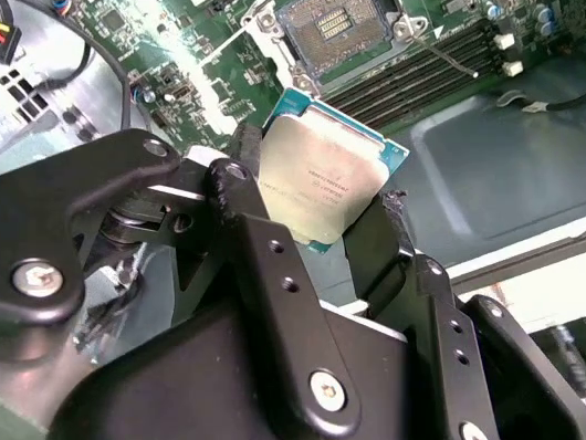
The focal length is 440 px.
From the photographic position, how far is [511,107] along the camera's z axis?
0.922 ft

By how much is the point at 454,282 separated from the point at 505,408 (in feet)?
0.35

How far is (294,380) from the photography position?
6.3cm

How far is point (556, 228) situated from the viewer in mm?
198

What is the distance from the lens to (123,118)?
0.885ft

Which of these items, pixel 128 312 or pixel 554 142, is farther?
pixel 128 312

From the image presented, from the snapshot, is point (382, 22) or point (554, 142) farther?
point (382, 22)

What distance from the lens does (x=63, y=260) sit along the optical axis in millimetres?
65

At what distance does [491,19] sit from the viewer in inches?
10.54

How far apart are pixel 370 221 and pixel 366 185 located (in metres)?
0.01

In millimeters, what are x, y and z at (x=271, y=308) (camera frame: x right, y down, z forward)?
(-4, 14, 72)

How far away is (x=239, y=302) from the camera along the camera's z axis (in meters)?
0.08

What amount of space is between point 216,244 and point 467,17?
0.25 meters

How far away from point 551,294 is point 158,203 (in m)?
0.48

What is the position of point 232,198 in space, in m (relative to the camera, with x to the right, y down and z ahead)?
(-0.014, -0.005, 0.100)

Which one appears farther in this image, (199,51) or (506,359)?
(199,51)

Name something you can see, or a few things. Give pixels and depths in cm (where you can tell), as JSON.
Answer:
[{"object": "thin wire lever", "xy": [448, 55]}, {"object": "cpu", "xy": [323, 184], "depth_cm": 14.4}]

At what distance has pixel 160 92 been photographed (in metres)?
0.30
